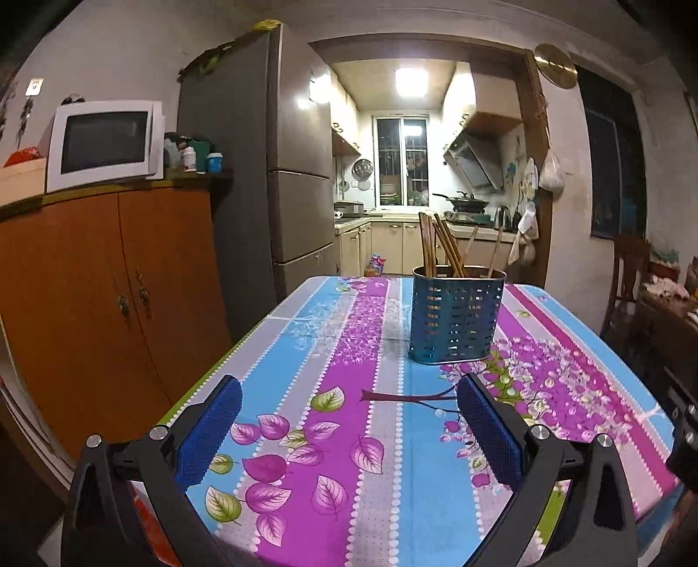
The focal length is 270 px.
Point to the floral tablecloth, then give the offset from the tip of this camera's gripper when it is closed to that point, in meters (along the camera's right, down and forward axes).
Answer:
(306, 436), offset (-0.048, 0.127, 0.148)

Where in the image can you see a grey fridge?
[271, 174]

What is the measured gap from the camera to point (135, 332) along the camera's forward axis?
0.59m

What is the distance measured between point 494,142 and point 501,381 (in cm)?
245.6

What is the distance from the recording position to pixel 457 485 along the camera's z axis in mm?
201

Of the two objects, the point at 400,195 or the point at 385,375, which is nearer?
the point at 385,375

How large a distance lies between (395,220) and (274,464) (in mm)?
3227

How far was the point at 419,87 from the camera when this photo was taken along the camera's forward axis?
2.23m

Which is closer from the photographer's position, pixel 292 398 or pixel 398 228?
pixel 292 398

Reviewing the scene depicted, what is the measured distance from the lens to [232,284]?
107.5 centimetres

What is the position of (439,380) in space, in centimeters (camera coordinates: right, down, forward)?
(13.4, 12.2, 36.7)

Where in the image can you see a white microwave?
(105, 144)

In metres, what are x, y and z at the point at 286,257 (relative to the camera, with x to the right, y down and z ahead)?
(-0.233, -0.153, 1.004)

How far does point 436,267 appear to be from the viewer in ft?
1.40

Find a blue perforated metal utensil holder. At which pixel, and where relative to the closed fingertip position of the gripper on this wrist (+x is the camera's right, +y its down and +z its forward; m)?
[456,316], offset (0.162, -0.006, 0.247)

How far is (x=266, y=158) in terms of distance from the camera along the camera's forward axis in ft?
2.85

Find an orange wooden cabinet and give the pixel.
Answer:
[109, 296]

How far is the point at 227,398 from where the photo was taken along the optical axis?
0.09 m

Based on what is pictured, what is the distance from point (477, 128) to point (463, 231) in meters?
1.00

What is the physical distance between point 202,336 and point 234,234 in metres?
0.42

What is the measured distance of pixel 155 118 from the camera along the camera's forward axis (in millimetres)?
486

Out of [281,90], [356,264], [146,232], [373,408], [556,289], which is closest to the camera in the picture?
[373,408]
